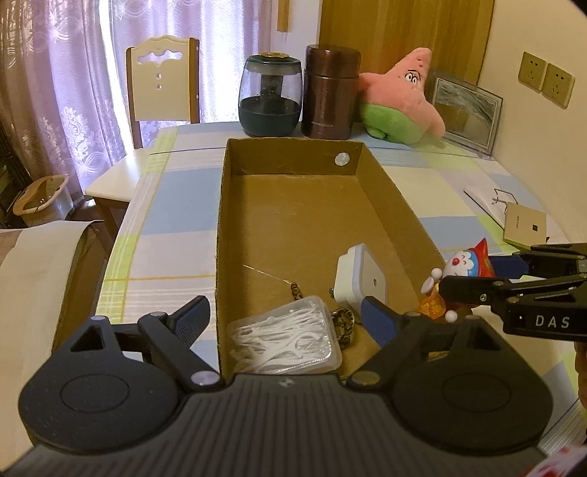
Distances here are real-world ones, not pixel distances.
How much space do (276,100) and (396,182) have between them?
0.27 metres

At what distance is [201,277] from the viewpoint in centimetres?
28.2

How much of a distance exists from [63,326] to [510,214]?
0.99m

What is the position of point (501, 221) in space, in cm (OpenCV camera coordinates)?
(38.3, -2.2, 37.6)

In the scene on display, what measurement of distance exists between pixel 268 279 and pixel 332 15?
534 millimetres

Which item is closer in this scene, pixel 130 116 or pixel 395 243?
pixel 395 243

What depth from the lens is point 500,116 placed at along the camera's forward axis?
0.52 meters

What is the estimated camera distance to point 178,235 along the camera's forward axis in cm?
32.3

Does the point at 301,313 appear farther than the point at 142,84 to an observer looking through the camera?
No

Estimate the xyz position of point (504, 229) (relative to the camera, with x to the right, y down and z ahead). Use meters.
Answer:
(0.370, -0.006, 0.355)

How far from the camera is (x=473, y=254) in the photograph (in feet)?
0.55

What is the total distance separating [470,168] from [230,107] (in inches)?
48.19

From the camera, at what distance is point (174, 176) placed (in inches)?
16.23

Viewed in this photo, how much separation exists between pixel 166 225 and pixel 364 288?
25.4cm

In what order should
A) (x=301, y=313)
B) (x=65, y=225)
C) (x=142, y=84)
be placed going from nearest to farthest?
(x=301, y=313) < (x=65, y=225) < (x=142, y=84)

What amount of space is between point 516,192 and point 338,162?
46.0 centimetres

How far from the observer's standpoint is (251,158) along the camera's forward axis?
1.313 feet

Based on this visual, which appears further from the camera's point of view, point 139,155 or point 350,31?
point 139,155

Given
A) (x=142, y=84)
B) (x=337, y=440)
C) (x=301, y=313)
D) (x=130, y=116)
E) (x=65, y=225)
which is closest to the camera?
(x=337, y=440)

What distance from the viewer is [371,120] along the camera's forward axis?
0.53 m

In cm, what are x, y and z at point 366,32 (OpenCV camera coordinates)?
(17.7, -44.0, 46.3)

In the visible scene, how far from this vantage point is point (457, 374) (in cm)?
5.3

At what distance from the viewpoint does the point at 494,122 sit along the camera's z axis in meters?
0.52
